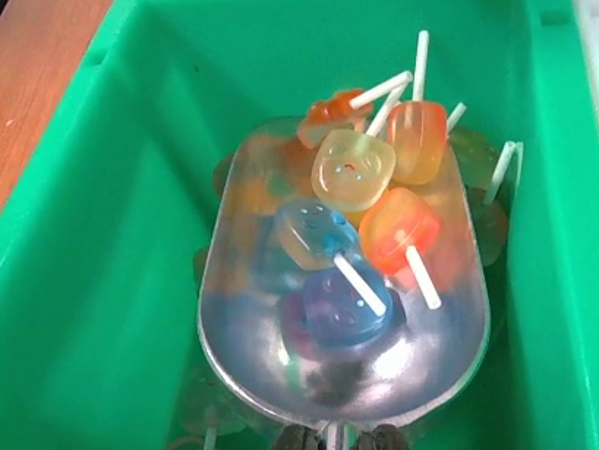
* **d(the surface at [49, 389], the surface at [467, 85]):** 0.134 m
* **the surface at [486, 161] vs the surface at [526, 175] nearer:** the surface at [526, 175]
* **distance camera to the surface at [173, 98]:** 0.175 m
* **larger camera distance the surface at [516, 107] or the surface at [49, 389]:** the surface at [516, 107]
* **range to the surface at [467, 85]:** 0.166 m
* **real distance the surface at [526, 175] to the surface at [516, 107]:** 0.029 m
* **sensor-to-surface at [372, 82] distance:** 0.172 m
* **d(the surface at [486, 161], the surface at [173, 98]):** 0.094 m
